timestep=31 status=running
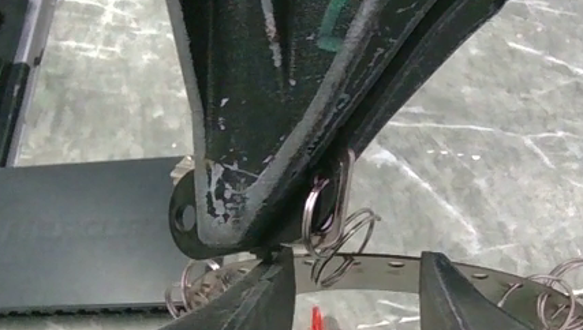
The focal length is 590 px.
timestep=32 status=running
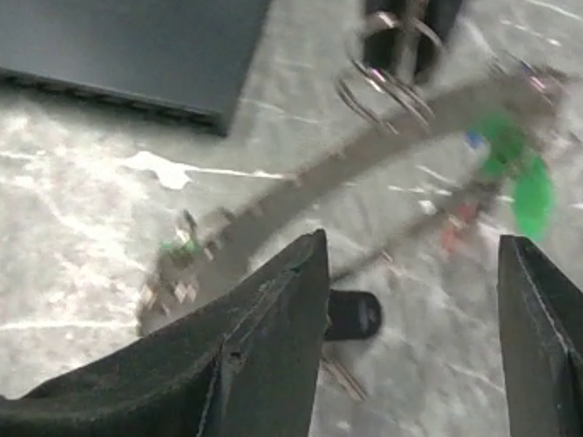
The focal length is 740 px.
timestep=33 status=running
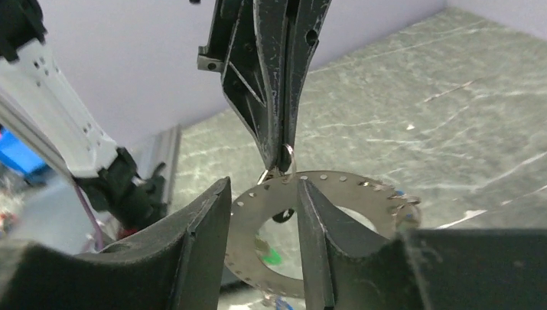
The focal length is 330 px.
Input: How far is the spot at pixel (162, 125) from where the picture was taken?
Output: About 84.3 cm from the camera.
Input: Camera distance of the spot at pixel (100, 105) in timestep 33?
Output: That's 78.4 cm.
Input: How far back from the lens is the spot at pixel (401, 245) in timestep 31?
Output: Roughly 35.3 cm.
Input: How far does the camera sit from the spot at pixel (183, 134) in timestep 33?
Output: 80.6 cm or so.
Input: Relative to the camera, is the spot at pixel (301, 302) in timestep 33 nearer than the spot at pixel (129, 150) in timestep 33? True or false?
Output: True.
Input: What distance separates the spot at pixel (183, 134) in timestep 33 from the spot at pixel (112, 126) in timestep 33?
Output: ~18.3 cm
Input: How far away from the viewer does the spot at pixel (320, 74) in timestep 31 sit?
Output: Depth: 11.7 cm.
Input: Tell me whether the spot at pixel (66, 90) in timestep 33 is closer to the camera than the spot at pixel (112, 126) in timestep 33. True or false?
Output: True.
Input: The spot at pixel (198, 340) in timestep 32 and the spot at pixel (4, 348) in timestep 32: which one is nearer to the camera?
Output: the spot at pixel (198, 340) in timestep 32
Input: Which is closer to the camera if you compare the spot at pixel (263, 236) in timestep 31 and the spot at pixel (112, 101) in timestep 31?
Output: The spot at pixel (263, 236) in timestep 31 is closer to the camera.
